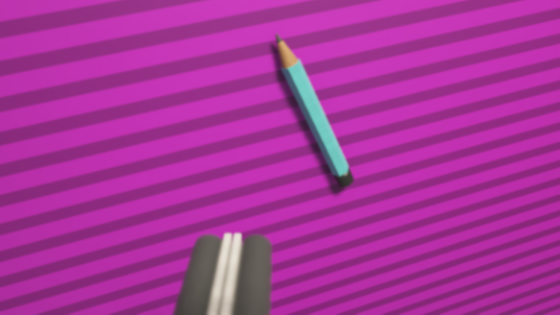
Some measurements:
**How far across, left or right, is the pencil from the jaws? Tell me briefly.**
From here, 1.0 inches right.

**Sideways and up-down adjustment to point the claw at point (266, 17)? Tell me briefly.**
0.2 inches right and 1.6 inches up, then it's aligned.

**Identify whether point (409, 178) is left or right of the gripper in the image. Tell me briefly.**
My answer: right.

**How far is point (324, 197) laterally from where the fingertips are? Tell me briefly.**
Close to 1.4 inches right.

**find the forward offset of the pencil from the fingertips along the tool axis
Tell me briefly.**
4.2 inches ahead.

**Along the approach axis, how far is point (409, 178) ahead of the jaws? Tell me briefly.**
5.1 inches ahead.

